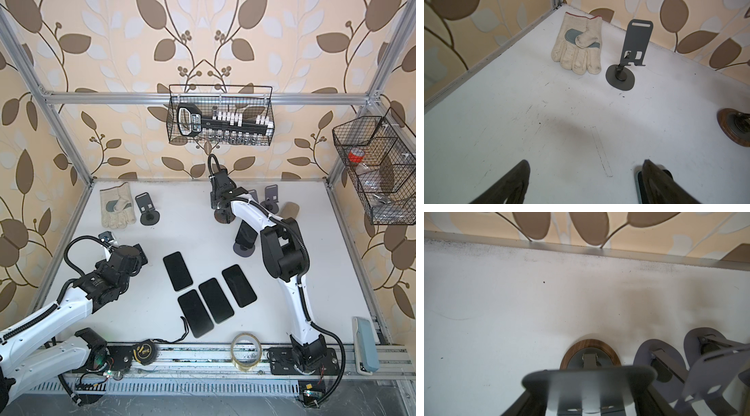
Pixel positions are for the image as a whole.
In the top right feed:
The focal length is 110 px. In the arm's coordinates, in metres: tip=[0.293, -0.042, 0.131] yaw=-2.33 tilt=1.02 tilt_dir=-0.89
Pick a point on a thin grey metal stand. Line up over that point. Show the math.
Thin grey metal stand: pixel (638, 35)
Going straight down, the gripper lands at: (572, 170)
Gap right in the picture: about 0.115 m
Gap up in the picture: about 0.228 m
Picture right, in the arm's axes = (cos(yaw), sin(yaw)) = (cos(-2.33), sin(-2.33)) = (-0.688, -0.725)
Picture up, in the arm's axes = (-sin(yaw), cos(yaw)) = (0.725, -0.688)
Move = gap right * picture right + gap up * picture up = 0.115 * (-0.688, -0.725) + 0.228 * (0.725, -0.688) = (0.086, -0.240) m
Target = tip + move = (0.293, -0.042) + (0.086, -0.240) = (0.379, -0.282) m
Length of the move = sqrt(0.086^2 + (-0.240)^2) = 0.255 m
Lined up before moving (within 0.02 m)? 0.255 >= 0.02, so no
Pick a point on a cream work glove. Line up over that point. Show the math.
Cream work glove: pixel (578, 51)
Going straight down, the gripper lands at: (572, 170)
Gap right in the picture: about 0.001 m
Gap up in the picture: about 0.267 m
Picture right, in the arm's axes = (cos(yaw), sin(yaw)) = (cos(-2.33), sin(-2.33)) = (-0.688, -0.725)
Picture up, in the arm's axes = (-sin(yaw), cos(yaw)) = (0.725, -0.688)
Move = gap right * picture right + gap up * picture up = 0.001 * (-0.688, -0.725) + 0.267 * (0.725, -0.688) = (0.193, -0.184) m
Target = tip + move = (0.293, -0.042) + (0.193, -0.184) = (0.486, -0.226) m
Length of the move = sqrt(0.193^2 + (-0.184)^2) = 0.267 m
Lined up before moving (within 0.02 m)? 0.267 >= 0.02, so no
